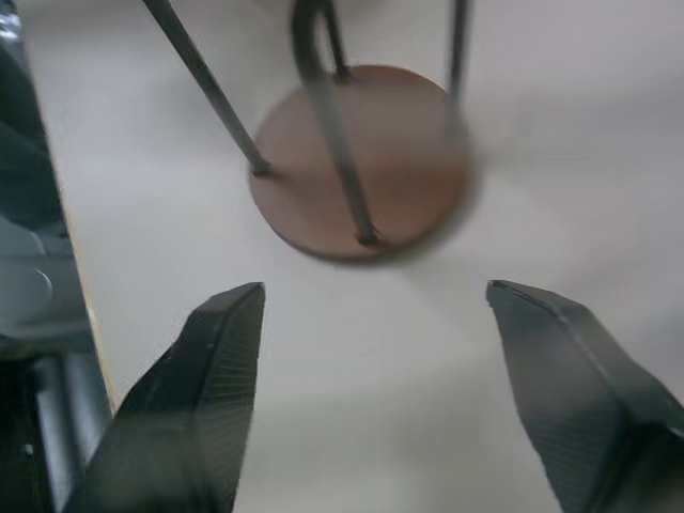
Relative to the camera, pixel [109, 340] sits at a depth of 19 centimeters.
The range from the camera to pixel [493, 172] is 19 centimeters.
In camera coordinates, pixel [255, 352] has a depth of 9 centimeters.
In the depth comparison of pixel [436, 103] and pixel [570, 476], the closer one is pixel [570, 476].
In this image, the depth of pixel [260, 172] is roughly 20 centimeters.
Pixel [258, 351] appears at a camera distance of 9 centimeters.
A string stretched from pixel [436, 103] to pixel [109, 340] would measure 19 centimeters.
